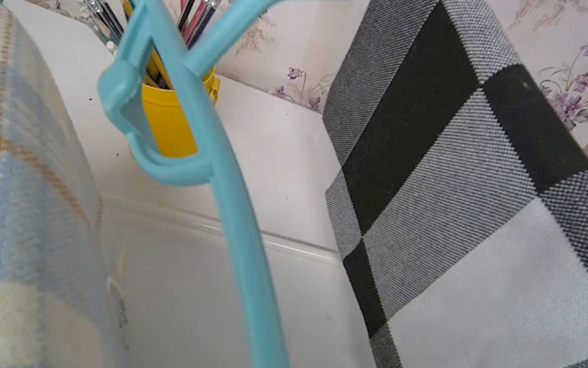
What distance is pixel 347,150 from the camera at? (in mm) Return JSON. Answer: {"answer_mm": 405}
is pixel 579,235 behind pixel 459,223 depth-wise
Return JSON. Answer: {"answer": false}
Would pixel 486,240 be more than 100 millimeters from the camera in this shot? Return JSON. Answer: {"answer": true}
